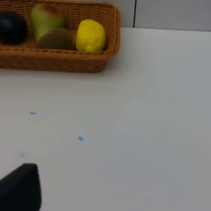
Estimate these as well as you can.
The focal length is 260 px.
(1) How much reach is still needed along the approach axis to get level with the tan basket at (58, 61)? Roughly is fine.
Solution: 400 millimetres
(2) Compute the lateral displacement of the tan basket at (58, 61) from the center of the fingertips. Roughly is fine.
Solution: 141 millimetres to the left
